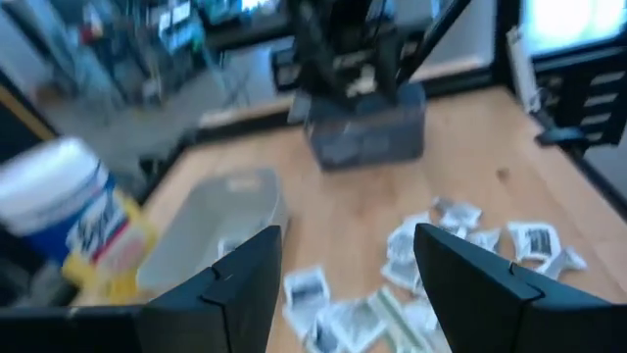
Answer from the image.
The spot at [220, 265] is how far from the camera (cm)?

around 7.5 cm

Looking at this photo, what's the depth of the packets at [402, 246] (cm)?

around 37.4 cm

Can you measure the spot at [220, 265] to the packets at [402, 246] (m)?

around 0.329 m

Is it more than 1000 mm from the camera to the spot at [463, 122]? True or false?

false

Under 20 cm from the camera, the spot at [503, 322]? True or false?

true

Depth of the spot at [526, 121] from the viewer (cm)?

around 50.4 cm

